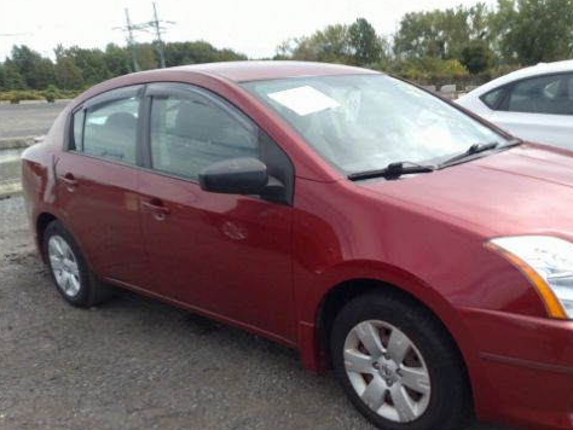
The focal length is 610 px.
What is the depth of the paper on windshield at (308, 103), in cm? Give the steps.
Opposite edges: (267, 94), (340, 105)
Real span ~ 37.3 cm
Span in pixels = sqrt((340 - 267)**2 + (105 - 94)**2) = 74 px
Depth = focal length * real span / span in pixels = 610 * 37.3 / 74 = 307.5 cm
